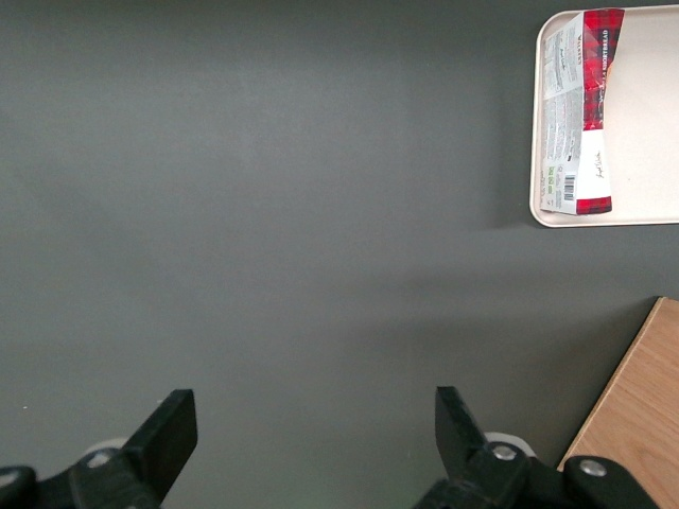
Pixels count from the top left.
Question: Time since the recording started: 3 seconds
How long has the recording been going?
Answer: The recording has been going for 3 seconds.

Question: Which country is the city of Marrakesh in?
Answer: Morocco

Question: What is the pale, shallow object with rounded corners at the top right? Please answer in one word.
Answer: Tray

Question: At what distance from the camera does the spot at (138,275) appear? Reply in plain English.
Answer: The spot at (138,275) has a depth from the camera of 0.585 meters.

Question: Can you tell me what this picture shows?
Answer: A dark grey surface seen from above, with black gripper fingers at the bottom, a pale tray holding a red plaid and white package at the top right, and part of a wooden object at the right edge.

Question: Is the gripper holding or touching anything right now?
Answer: No, nothing.

